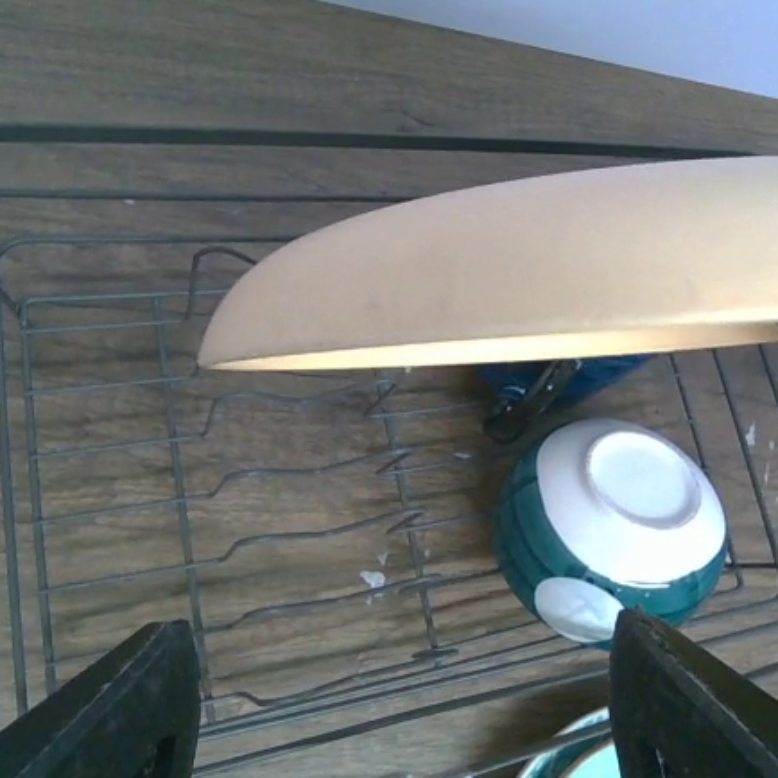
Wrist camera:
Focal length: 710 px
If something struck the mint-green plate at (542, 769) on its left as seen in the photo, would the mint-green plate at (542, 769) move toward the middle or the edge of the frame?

The edge

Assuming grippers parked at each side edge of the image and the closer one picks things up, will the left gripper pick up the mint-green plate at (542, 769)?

No

